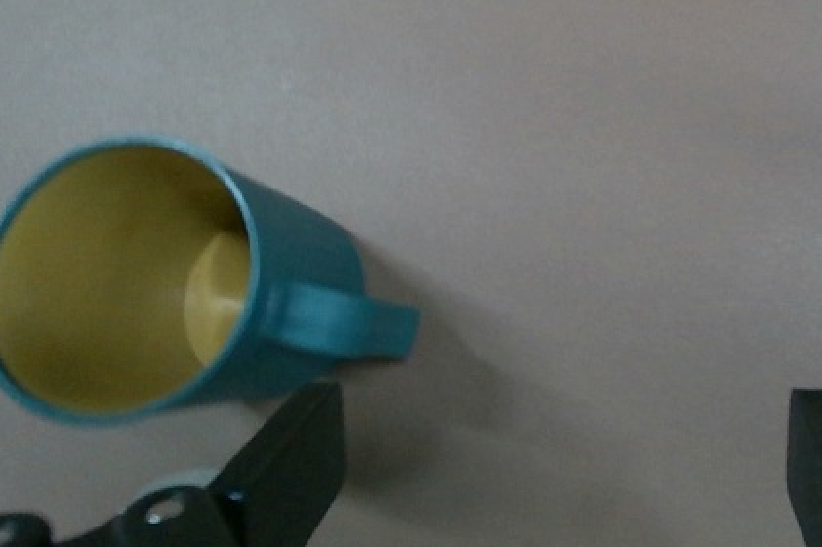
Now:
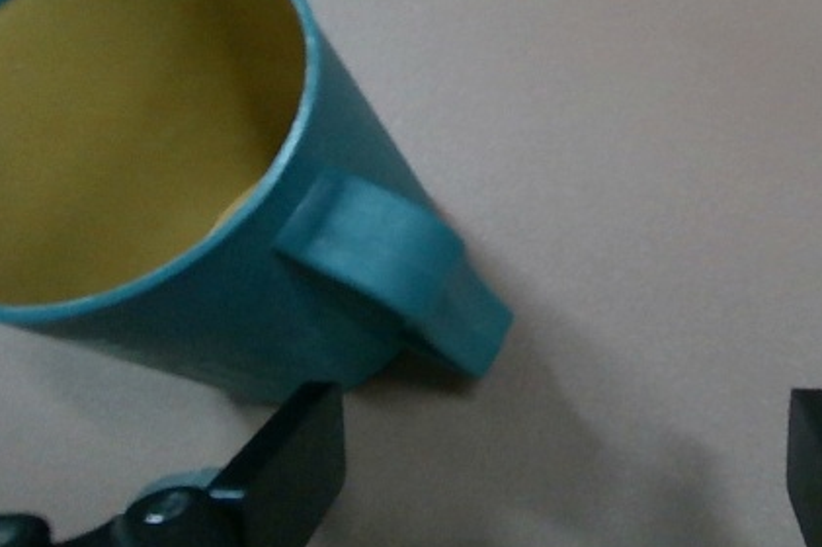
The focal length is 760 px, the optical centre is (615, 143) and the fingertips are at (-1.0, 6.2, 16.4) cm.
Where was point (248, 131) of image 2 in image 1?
[194, 213]
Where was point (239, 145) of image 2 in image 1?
[190, 226]
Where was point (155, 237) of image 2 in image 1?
[148, 306]
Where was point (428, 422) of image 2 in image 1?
[379, 384]
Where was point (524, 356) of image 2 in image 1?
[434, 327]
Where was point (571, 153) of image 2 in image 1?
[439, 173]
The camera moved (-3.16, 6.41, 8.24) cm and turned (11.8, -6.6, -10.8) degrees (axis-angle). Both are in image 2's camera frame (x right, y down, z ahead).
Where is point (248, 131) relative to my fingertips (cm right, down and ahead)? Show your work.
Same point in image 1: (194, 213)
Lens distortion: small
With the camera's turn undone = (194, 213) rotated by (-11.8, 6.6, 10.8) degrees = (272, 295)
Shift in y = 295 - 131 = 164 px
Pixels from centre = 295 - 143 = 152 px
Depth = (focal length * move down - pixels from centre * move ahead) / shift = (760 * 6.41 - 152 * 8.24) / 164 = (4871.6 - 1252.48) / 164 = 3619.12 / 164 = 22.1 cm
Right of the camera = (x - centre x) * depth / focal length = (248 - 615) * 22.1 / 760 = -10.7 cm
Down from the camera = (y - centre y) * depth / focal length = (131 - 143) * 22.1 / 760 = -0.3 cm
From the fingertips = (right, down, depth) - fingertips = (-10.7, -0.3, 22.1) - (-1.0, 6.2, 16.4) = (-9.7, -6.5, 5.7) cm
Between the fingers? no
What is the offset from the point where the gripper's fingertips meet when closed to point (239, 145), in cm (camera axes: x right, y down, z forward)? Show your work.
Same point in image 1: (190, 226)
Lens distortion: small
With the camera's turn undone = (190, 226) rotated by (-11.8, 6.6, 10.8) degrees = (264, 307)
Shift in y = 307 - 145 = 162 px
Pixels from centre = 307 - 143 = 164 px
Depth = (focal length * move down - pixels from centre * move ahead) / shift = (760 * 6.41 - 164 * 8.24) / 162 = (4871.6 - 1351.36) / 162 = 3520.24 / 162 = 21.7 cm
Right of the camera = (x - centre x) * depth / focal length = (239 - 615) * 21.7 / 760 = -10.7 cm
Down from the camera = (y - centre y) * depth / focal length = (145 - 143) * 21.7 / 760 = 0.1 cm
From the fingertips = (right, down, depth) - fingertips = (-10.7, 0.1, 21.7) - (-1.0, 6.2, 16.4) = (-9.7, -6.1, 5.3) cm
Between the fingers? no
